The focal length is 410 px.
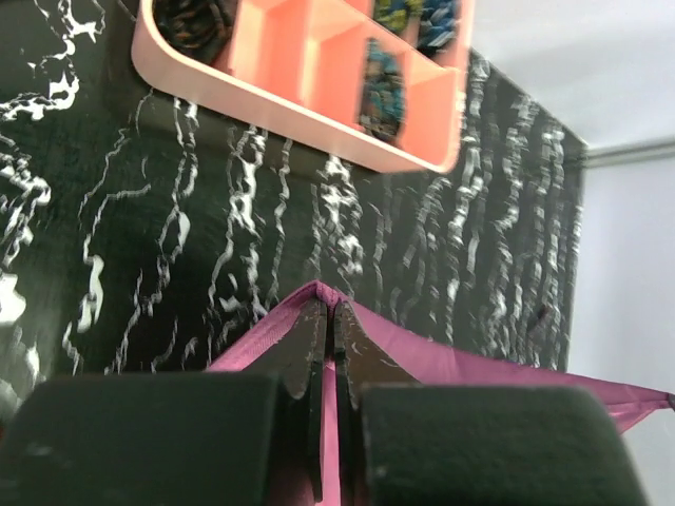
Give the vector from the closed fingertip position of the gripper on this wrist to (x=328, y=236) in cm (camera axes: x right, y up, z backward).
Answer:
(-0.9, 4.1, -28.5)

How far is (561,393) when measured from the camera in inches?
1.31

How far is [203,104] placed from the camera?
34.3 cm

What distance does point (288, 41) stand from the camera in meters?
0.350

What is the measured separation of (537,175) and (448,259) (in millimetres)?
286

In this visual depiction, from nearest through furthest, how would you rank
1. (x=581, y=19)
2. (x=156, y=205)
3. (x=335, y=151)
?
1. (x=156, y=205)
2. (x=335, y=151)
3. (x=581, y=19)

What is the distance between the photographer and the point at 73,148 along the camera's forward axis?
293 millimetres

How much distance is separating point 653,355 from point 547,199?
33.5 centimetres

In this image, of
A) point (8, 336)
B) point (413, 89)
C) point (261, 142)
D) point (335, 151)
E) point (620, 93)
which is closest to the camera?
point (8, 336)

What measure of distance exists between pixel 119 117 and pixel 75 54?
0.049 m

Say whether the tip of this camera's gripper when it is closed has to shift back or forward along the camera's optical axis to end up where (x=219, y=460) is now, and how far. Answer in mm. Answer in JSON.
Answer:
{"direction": "back", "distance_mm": 114}

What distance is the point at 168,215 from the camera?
0.334 meters

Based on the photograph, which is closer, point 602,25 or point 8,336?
point 8,336

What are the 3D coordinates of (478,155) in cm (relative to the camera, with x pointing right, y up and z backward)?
(20.4, 14.8, -59.9)

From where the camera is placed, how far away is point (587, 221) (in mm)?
843

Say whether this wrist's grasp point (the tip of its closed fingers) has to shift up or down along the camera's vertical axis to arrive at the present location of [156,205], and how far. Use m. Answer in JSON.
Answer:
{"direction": "up", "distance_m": 0.061}

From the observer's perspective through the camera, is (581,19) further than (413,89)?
Yes

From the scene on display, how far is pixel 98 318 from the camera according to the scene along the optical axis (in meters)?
0.304

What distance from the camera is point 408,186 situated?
0.508 meters

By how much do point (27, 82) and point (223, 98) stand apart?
128 millimetres

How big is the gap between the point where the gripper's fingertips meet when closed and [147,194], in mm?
240

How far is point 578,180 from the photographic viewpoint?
31.92 inches

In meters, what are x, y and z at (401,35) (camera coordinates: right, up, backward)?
(0.063, 0.223, -0.410)

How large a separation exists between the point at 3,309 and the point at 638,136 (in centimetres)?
95.8

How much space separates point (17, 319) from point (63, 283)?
35 millimetres

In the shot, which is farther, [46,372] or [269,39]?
[269,39]

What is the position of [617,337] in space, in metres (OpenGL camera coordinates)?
(0.524, -0.152, -0.765)
